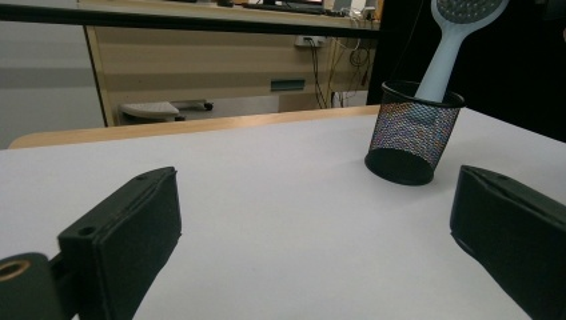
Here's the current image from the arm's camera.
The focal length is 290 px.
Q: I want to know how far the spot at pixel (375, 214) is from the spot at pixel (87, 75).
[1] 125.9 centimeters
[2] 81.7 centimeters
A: 1
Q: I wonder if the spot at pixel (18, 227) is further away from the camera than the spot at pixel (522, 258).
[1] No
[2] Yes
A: 2
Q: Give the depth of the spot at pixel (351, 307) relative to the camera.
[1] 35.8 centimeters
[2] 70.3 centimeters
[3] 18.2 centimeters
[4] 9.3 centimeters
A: 3
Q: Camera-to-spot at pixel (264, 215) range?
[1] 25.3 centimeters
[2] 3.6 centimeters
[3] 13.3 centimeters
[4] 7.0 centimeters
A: 1
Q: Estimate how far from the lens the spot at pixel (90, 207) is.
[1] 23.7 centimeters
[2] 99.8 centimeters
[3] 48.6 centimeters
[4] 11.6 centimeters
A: 1
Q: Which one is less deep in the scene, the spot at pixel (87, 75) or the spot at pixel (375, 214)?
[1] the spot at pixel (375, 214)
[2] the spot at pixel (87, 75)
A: 1
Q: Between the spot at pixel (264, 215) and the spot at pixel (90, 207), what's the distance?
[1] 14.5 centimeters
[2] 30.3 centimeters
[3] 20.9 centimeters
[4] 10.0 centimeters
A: 1
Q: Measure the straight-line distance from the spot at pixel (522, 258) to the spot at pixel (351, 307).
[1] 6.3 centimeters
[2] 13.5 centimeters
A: 2
